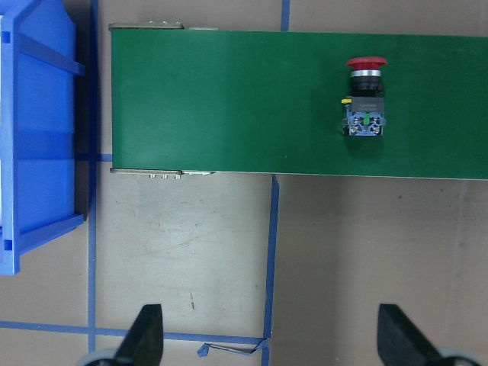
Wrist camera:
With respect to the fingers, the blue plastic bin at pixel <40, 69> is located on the left.
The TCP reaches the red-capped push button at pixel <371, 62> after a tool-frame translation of 11.4 centimetres to the right, 15.8 centimetres up and 22.0 centimetres forward.
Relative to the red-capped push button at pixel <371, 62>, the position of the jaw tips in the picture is lower.
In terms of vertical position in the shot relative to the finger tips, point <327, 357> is further down.
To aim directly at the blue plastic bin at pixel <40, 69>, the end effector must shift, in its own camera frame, up.
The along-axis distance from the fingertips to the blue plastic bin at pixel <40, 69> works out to 22.3 centimetres.
